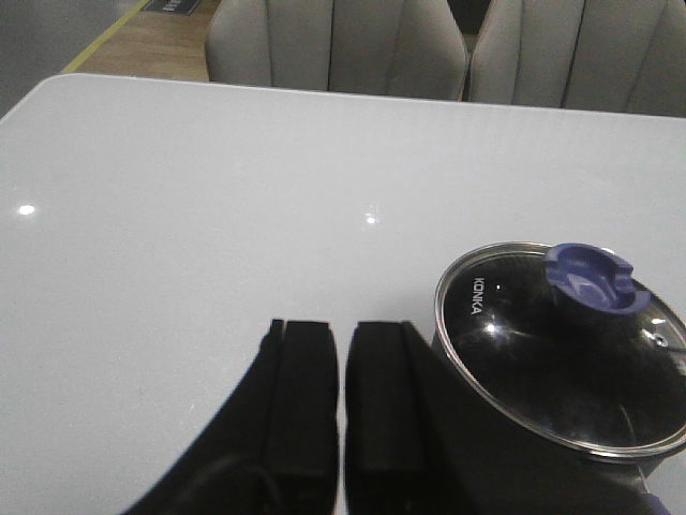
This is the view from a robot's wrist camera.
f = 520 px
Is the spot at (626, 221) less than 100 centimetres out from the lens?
Yes
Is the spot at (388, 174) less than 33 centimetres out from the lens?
No
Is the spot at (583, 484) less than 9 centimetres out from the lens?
Yes
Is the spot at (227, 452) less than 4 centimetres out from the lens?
No
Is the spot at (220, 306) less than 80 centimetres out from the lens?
Yes
